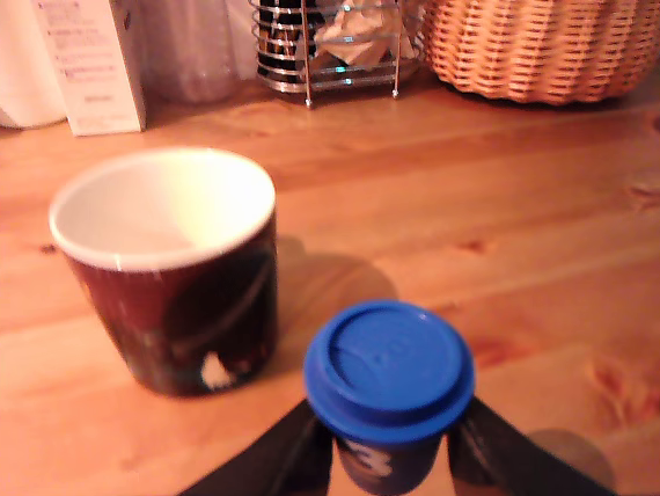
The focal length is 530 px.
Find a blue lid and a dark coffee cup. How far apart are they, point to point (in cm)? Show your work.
Blue lid: pixel (389, 371), depth ≈ 10.6 cm
Dark coffee cup: pixel (166, 274), depth ≈ 17.8 cm
Offset in the image plane ≈ 7.4 cm
Depth offset = 17.8 - 10.6 = 7.2 cm
Distance = √(offset in the image plane² + depth offset²) = √(7.4² + 7.2²) = 10.3 cm
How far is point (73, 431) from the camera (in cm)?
21.5
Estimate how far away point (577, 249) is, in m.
0.320
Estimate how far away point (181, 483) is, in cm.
19.9
